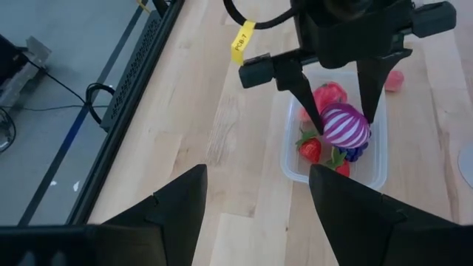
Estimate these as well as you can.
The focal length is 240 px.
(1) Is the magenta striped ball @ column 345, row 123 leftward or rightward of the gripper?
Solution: It's right for the magenta striped ball @ column 345, row 123.
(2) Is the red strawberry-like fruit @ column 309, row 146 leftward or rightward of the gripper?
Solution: It's right for the red strawberry-like fruit @ column 309, row 146.
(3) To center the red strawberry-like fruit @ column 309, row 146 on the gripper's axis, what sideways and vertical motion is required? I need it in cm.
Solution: Move 8.6 cm right and 7.0 cm down.
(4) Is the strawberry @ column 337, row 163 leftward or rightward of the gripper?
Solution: It's right for the strawberry @ column 337, row 163.
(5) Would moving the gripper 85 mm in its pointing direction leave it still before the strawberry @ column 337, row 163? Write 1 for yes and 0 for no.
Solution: 1
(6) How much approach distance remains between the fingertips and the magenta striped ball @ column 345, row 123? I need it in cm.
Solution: The magenta striped ball @ column 345, row 123 is 13.6 cm ahead.
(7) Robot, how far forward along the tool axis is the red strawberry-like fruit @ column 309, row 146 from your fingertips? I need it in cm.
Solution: 20.6 cm forward.
